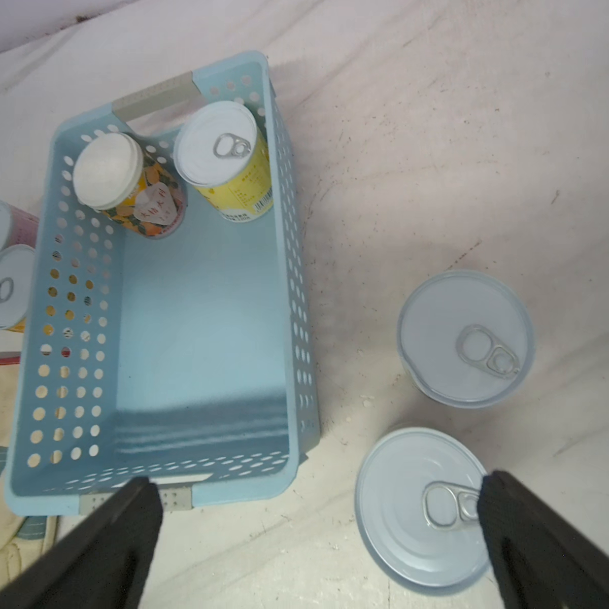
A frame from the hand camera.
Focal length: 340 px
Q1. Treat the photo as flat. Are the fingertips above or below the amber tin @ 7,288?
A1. below

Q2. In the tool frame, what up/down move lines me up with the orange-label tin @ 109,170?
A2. up by 48 millimetres

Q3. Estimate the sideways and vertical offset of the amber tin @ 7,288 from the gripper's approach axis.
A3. left by 285 millimetres, down by 44 millimetres

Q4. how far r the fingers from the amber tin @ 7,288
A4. 362 millimetres

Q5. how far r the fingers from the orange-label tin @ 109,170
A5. 300 millimetres

